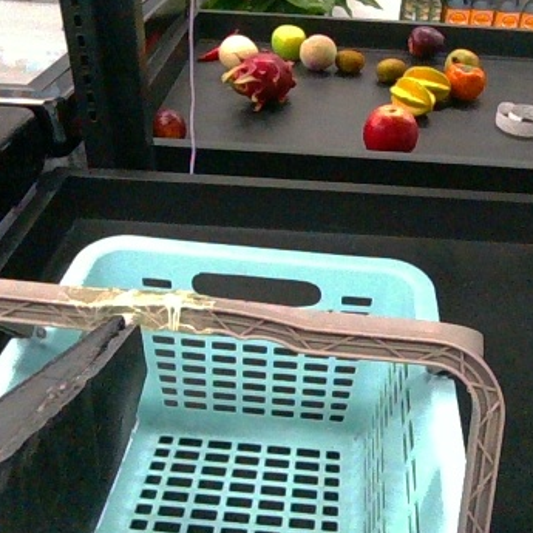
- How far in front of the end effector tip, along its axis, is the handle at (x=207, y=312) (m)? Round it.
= 0.14
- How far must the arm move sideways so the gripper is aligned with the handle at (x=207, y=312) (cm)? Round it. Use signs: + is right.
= -6
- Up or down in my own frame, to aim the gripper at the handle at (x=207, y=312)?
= down
